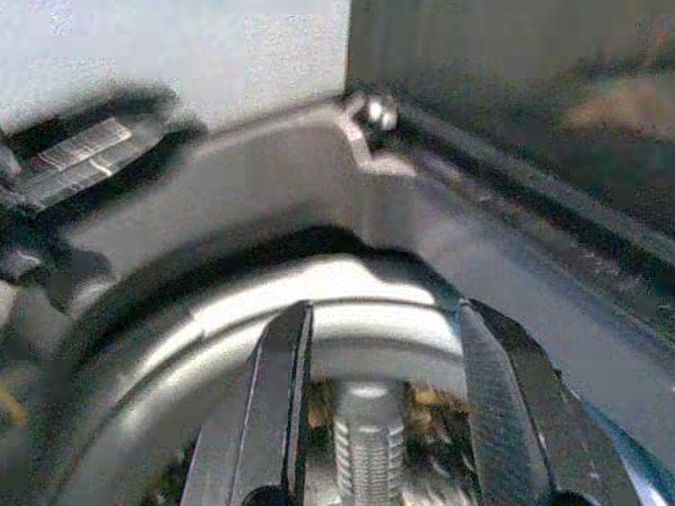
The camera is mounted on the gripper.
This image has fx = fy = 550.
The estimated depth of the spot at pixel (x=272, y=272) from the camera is 43.4 cm.
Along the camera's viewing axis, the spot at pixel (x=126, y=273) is 36.3 cm out.
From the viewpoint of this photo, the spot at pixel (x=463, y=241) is 31.3 cm away.
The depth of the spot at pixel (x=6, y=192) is 16.7 cm.
